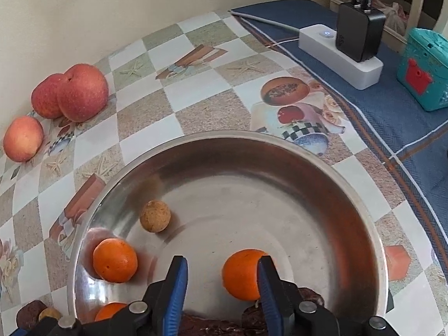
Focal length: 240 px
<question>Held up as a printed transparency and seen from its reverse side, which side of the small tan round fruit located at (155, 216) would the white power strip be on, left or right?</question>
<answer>Left</answer>
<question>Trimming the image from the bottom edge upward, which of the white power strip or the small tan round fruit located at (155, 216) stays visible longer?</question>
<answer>The white power strip</answer>
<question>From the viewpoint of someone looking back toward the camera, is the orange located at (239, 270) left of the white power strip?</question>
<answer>No</answer>
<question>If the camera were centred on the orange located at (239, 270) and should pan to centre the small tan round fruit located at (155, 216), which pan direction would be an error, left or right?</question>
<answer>Right</answer>
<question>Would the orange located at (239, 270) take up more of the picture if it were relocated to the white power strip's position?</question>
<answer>No</answer>
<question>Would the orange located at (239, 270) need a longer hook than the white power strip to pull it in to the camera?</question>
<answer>No</answer>
